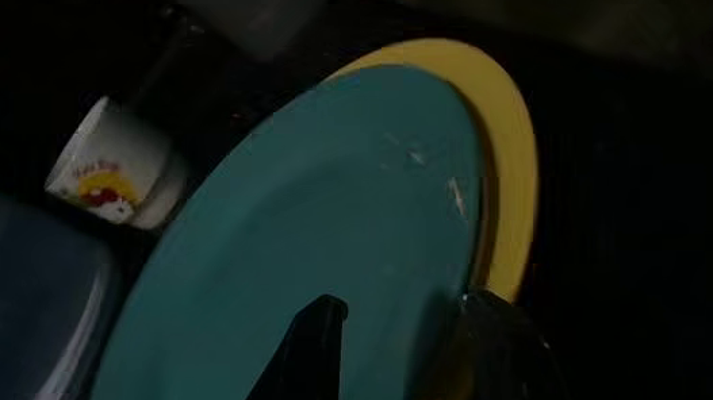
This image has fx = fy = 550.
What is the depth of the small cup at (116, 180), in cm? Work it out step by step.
True span ≈ 7.6 cm
Opposite edges: (95, 214), (150, 129)
Span in pixels = √((150 − 95)² + (214 − 129)²) = 101 px
Distance from the camera = focal length × true span ÷ span in pixels = 550 × 7.6 ÷ 101 = 41.4 cm
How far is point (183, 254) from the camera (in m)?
0.282
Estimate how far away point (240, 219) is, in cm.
27.5
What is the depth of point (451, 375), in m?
0.131
